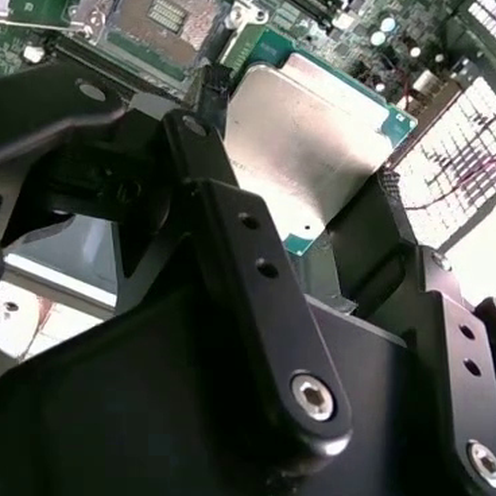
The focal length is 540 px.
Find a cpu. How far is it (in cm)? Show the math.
Pixel: (310, 140)
Edges: (240, 84), (358, 189)
Size in pixels = √((358 - 240)² + (189 - 84)²) = 158 px
True size ≈ 4.7 cm
Depth = focal length × true size / size in pixels = 540 × 4.7 / 158 = 16.1 cm
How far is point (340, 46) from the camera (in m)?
0.329
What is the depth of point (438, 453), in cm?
7.8
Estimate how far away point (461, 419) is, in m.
0.082
